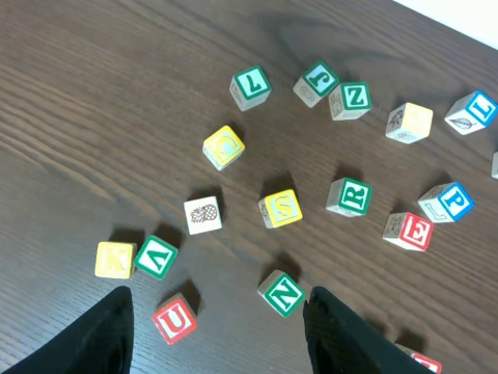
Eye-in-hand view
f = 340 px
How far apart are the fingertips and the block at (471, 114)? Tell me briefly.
I estimate 38.6 cm.

